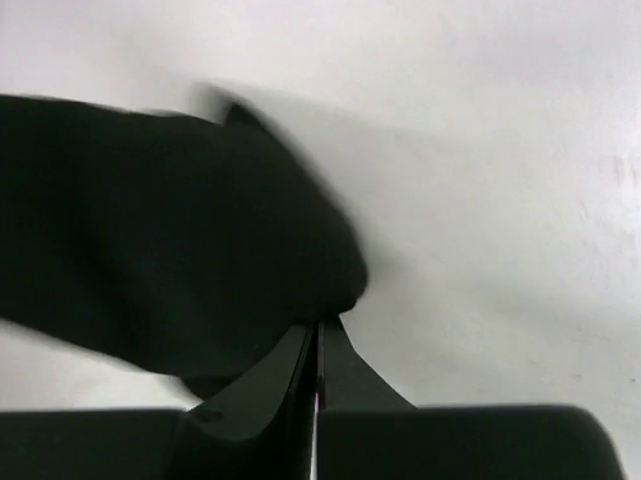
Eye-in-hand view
From the lens, the point at 264,304 is about 223 mm away.
The point at 161,98 appears at a camera distance of 340 mm.
Of the point at 288,358 and the point at 274,145, nearest the camera position is the point at 288,358.
The point at 320,0 lies at a distance from the point at 264,304 of about 164 mm.
Of the point at 593,135 and the point at 320,0, the one sitting further away is the point at 320,0.
As far as I can tell, the point at 314,61 is 269 mm from the camera.
Measured in 3D, the distance from the point at 314,61 to the point at 274,145 is 49 mm.
The estimated distance from the point at 593,135 to the point at 161,98 is 265 mm.
